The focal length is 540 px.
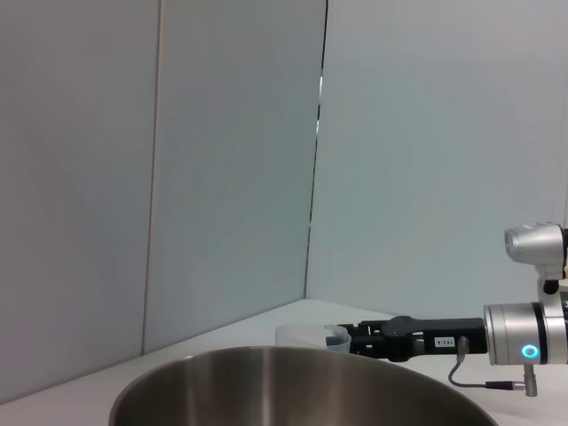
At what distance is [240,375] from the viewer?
15.60 inches

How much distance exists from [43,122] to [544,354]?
1.624ft

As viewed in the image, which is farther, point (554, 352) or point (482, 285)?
point (482, 285)

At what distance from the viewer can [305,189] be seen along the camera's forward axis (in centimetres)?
94.3

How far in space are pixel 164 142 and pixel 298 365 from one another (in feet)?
1.077

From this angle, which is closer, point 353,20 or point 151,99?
point 151,99

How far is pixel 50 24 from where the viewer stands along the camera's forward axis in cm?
48.5

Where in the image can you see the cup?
(310, 335)

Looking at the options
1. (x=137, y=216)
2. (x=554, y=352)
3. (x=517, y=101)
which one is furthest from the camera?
(x=517, y=101)

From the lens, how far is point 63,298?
0.527 m

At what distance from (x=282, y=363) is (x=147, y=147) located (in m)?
0.309

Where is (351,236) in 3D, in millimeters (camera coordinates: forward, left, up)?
(941, -129, -37)

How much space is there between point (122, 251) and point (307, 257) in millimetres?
450

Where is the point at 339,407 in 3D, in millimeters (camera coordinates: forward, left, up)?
(392, -44, -139)

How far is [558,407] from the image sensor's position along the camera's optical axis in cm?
56.7

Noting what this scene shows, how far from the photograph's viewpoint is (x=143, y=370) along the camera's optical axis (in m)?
0.585

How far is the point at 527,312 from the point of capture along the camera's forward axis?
0.506 meters

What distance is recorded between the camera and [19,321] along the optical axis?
0.489 meters
